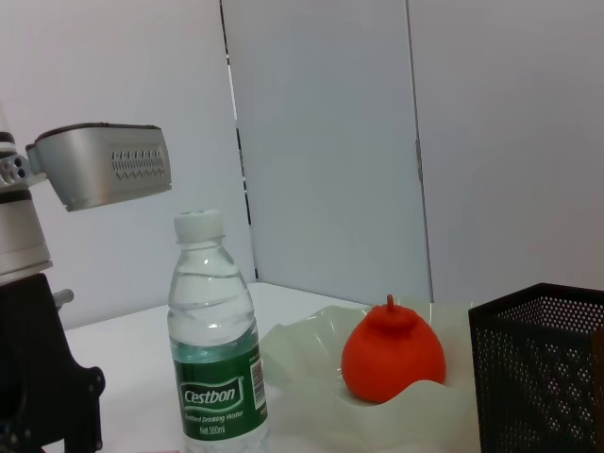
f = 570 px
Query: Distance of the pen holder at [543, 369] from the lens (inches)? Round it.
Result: 12
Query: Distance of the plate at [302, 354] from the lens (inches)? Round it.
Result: 20
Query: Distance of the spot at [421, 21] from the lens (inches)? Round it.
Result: 24
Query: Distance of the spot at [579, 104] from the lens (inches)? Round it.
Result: 19
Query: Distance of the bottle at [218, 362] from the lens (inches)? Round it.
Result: 15
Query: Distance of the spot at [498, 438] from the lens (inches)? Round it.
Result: 13
